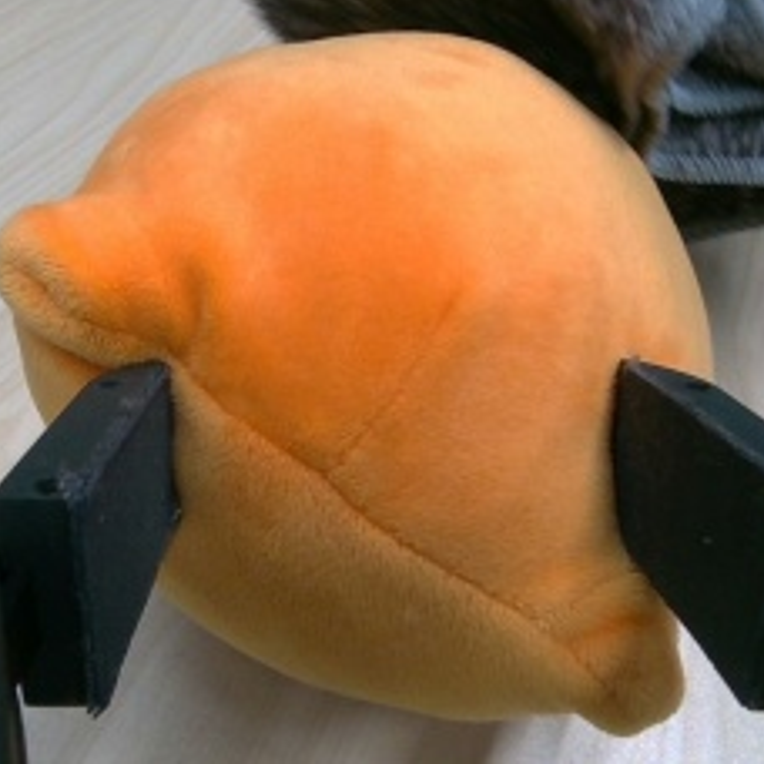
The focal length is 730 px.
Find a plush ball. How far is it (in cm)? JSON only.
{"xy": [373, 330], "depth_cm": 8.2}
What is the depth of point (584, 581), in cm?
8.7
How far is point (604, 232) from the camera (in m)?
0.090
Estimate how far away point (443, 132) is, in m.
0.088
